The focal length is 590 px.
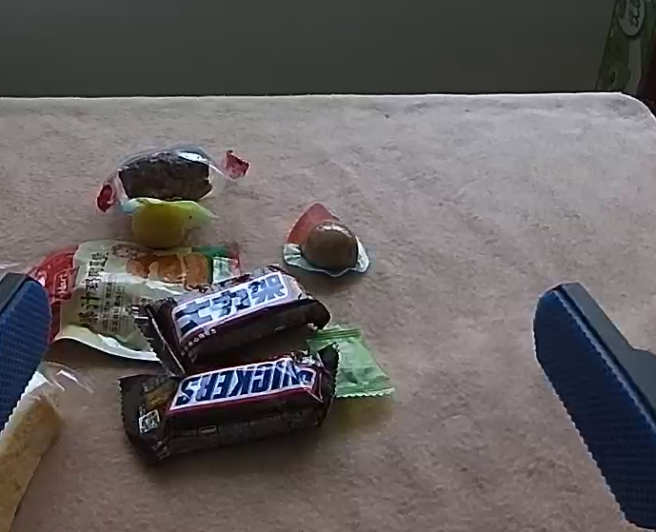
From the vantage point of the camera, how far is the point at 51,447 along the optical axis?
19.7cm

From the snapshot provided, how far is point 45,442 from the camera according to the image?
193mm

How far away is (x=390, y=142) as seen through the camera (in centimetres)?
36.7

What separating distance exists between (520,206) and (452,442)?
162 millimetres

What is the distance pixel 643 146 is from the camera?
1.230 ft

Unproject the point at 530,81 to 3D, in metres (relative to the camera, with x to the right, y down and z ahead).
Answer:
(0.334, -0.284, 0.879)

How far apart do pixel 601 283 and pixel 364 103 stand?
0.212 m

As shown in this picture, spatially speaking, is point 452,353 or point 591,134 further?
point 591,134

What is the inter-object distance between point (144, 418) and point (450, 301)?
145 mm

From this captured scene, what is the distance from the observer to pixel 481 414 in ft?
0.726

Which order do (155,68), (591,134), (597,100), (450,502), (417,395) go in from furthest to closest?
(155,68), (597,100), (591,134), (417,395), (450,502)

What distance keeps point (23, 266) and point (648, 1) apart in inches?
33.76

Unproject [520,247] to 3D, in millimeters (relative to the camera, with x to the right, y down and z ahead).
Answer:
(101, -6, 298)

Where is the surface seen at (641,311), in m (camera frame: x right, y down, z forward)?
(0.153, 0.031, 0.261)

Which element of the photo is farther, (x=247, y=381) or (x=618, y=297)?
(x=618, y=297)

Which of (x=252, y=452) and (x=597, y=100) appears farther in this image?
(x=597, y=100)

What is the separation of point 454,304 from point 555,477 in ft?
0.321

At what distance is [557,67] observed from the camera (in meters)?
0.865

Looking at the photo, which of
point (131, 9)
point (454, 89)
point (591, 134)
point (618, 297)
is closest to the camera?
point (618, 297)

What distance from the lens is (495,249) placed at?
0.976 feet

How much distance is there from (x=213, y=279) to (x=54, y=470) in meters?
0.115

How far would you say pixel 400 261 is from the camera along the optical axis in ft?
0.952

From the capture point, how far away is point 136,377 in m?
0.220
